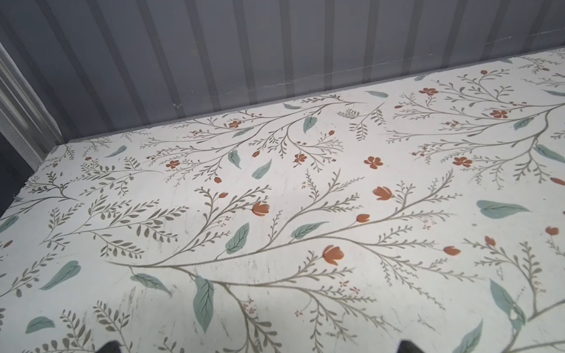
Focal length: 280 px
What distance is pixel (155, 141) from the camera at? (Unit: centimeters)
34.1 centimeters.
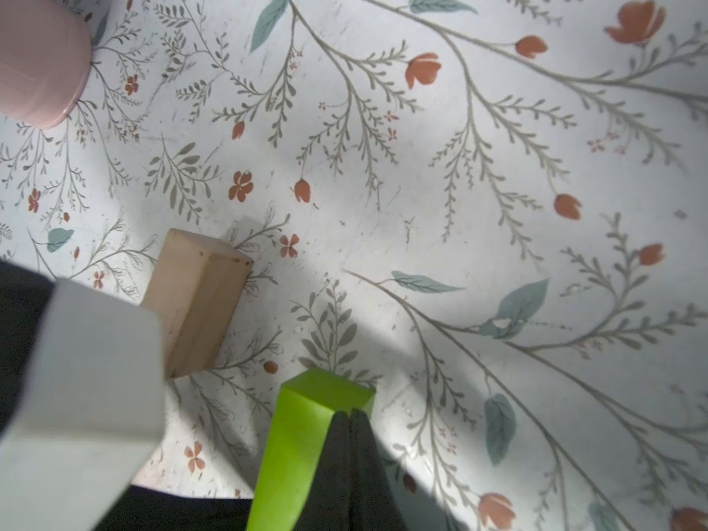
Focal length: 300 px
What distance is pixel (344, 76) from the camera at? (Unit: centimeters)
14.6 centimeters.
